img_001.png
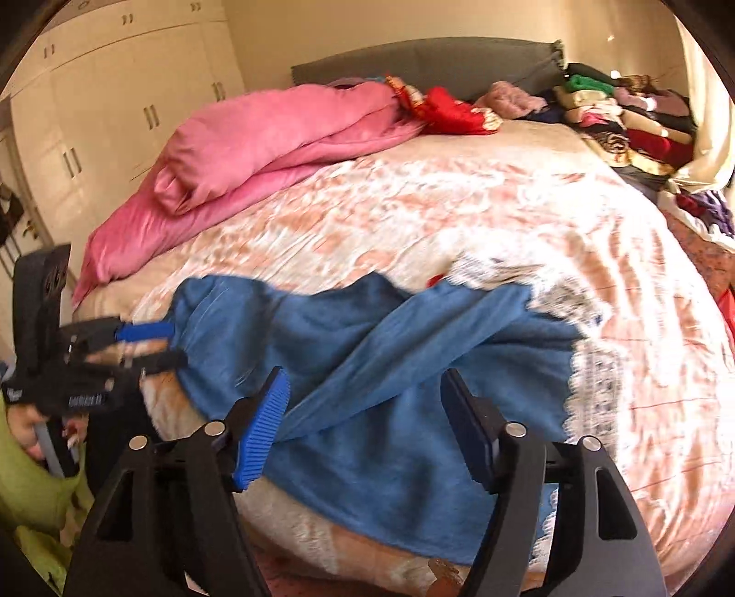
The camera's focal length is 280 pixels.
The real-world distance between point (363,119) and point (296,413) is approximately 0.995 m.
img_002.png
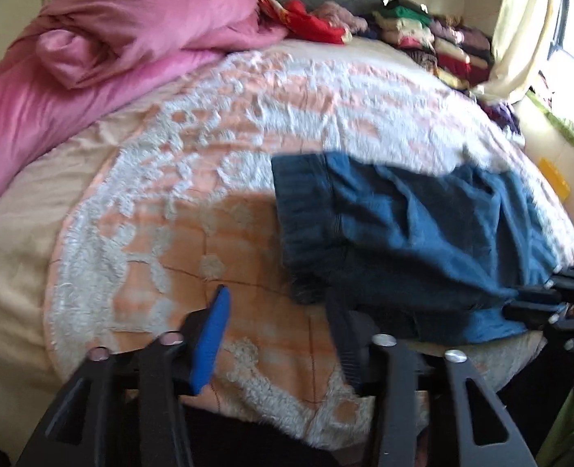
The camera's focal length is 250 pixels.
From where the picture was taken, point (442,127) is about 0.405 m away.
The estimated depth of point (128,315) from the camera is 0.143 m.
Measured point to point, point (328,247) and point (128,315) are 0.143 m apart.
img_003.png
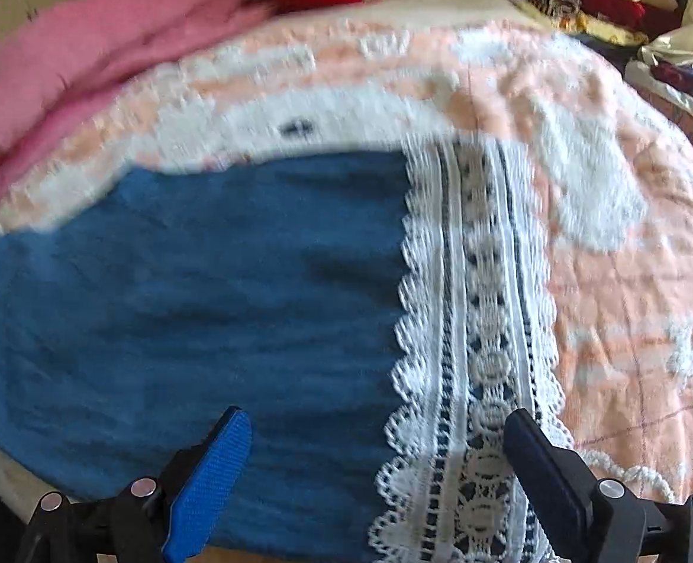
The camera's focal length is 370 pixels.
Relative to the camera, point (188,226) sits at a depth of 0.196 m.
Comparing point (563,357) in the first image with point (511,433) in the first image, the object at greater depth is point (563,357) in the first image.
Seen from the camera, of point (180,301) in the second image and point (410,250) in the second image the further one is point (180,301) in the second image.
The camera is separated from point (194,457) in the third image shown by 0.080 m.
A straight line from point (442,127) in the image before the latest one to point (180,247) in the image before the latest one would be 0.508 m long.
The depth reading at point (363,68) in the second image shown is 0.554 m.
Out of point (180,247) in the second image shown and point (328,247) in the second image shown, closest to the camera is point (328,247) in the second image shown.
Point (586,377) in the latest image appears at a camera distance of 0.124 m.
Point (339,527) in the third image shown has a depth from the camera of 0.102 m.
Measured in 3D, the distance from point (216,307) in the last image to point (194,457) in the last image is 0.090 m.
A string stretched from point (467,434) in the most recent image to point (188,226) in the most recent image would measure 0.179 m.
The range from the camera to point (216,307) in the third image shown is 0.161 m.
